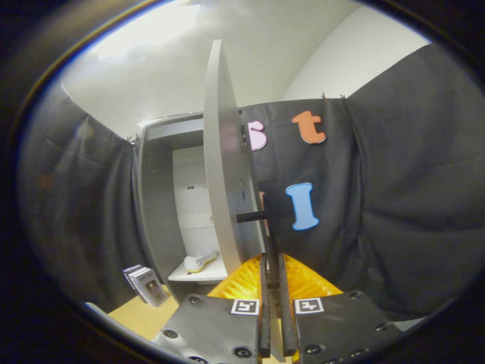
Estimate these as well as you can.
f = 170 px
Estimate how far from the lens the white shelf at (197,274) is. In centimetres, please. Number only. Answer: 46.1
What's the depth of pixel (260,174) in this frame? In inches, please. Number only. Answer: 37.9
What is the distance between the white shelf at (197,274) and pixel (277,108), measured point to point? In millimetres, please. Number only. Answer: 1099
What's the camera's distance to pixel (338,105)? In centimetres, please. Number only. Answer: 81.7
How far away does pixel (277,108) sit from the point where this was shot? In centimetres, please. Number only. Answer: 96.5
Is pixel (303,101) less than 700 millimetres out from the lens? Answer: No
